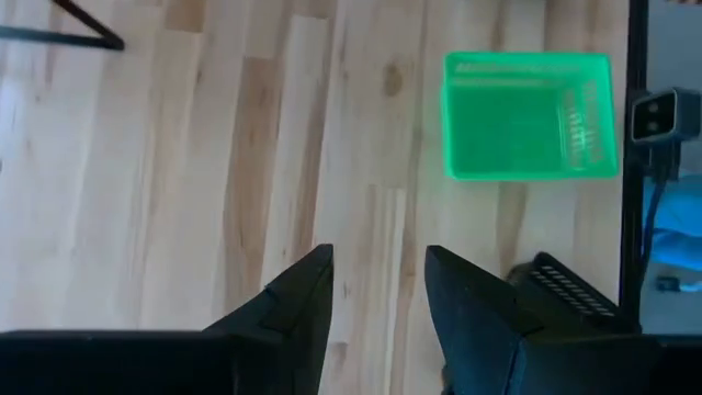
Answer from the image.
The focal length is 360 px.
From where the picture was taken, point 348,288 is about 346 mm away.
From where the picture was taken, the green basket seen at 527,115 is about 364 mm away.
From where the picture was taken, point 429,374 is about 346 mm away.
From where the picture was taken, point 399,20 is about 367 mm away.
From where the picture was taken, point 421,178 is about 356 mm away.
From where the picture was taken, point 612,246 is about 362 mm away.
